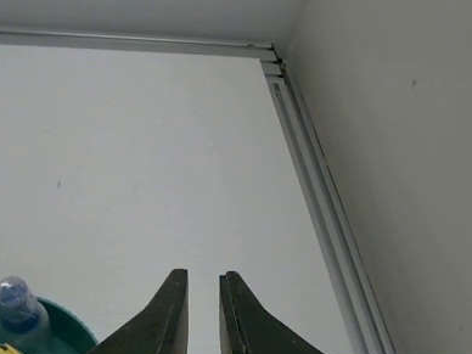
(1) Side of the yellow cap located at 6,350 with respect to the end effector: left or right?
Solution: left
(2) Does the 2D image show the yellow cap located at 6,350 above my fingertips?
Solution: no
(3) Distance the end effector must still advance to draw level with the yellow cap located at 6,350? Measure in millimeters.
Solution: 34
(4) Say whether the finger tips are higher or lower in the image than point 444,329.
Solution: higher
